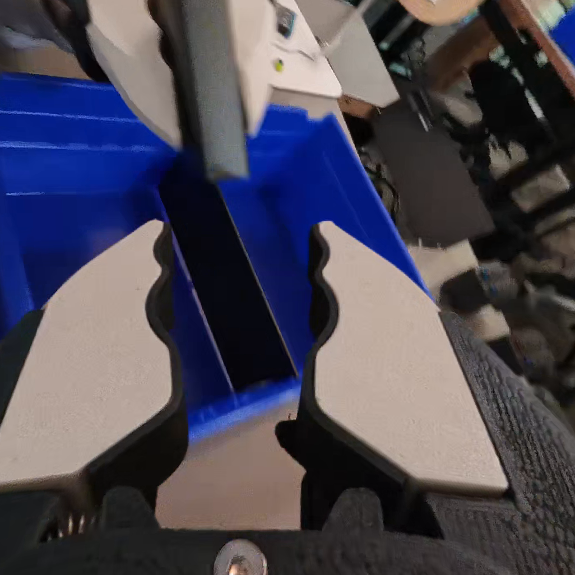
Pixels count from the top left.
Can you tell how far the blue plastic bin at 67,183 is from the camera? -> 31.8 cm
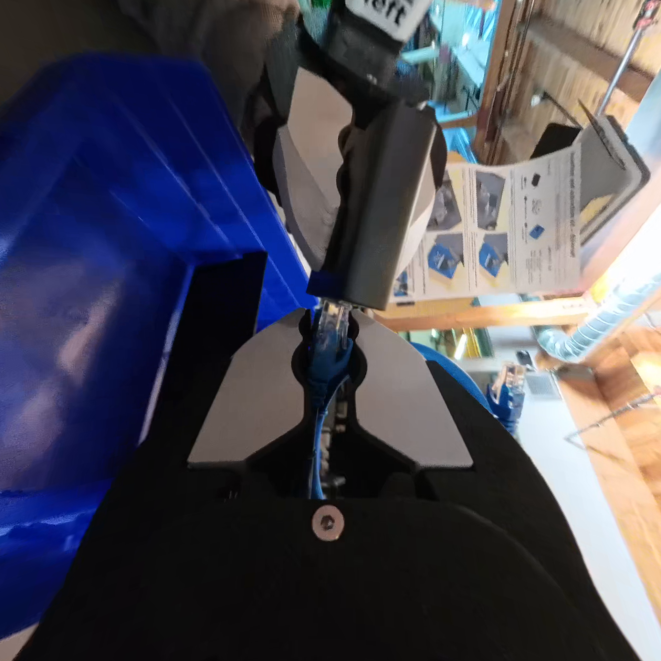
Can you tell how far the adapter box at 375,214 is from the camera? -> 8.4 cm
